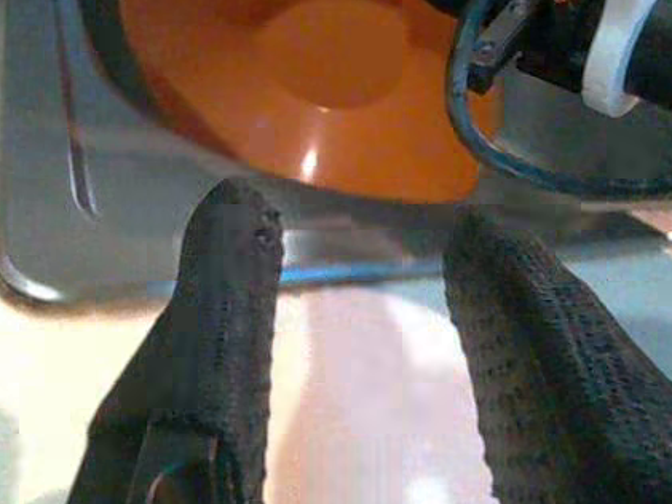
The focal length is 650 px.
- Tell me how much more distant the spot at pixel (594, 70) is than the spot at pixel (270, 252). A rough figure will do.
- around 11cm
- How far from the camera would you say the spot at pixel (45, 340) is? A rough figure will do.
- around 13cm
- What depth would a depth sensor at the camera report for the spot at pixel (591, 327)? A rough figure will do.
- around 7cm
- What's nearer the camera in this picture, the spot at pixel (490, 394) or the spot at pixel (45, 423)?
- the spot at pixel (490, 394)
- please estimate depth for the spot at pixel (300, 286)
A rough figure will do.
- around 17cm
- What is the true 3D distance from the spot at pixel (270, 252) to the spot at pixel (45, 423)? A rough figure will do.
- around 6cm
